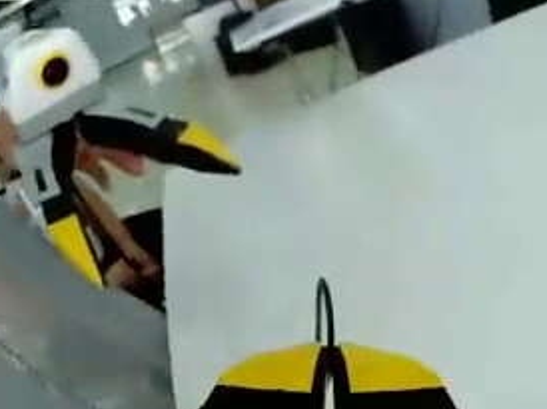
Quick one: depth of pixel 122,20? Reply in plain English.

From the lens, pixel 122,20 is about 196.2 inches away.

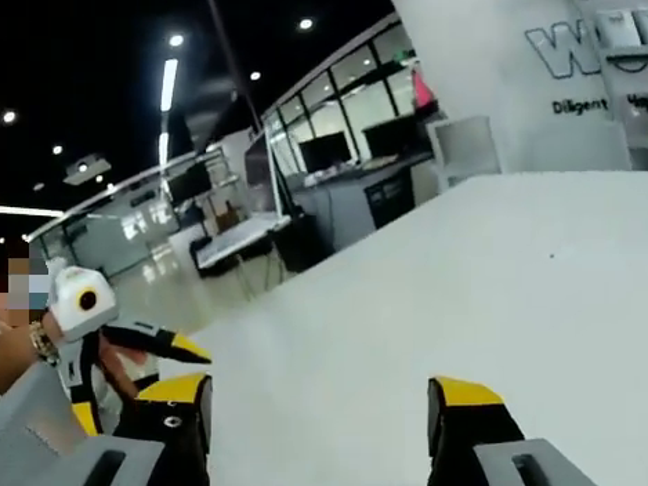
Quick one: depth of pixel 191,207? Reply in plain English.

From the lens, pixel 191,207 is about 151.1 inches away.

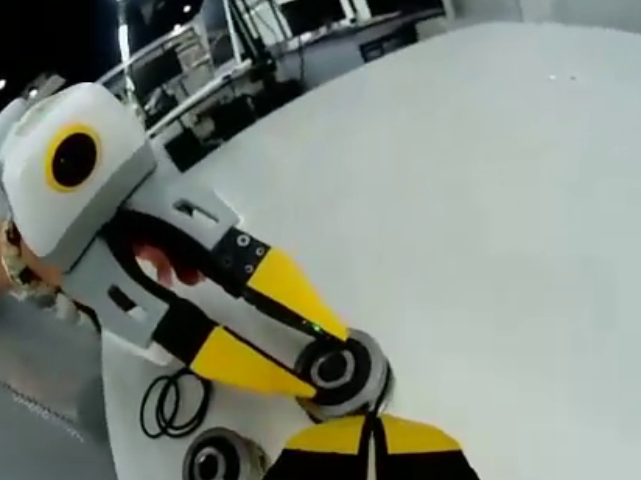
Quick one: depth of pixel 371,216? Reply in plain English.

From the lens, pixel 371,216 is about 8.8 inches away.

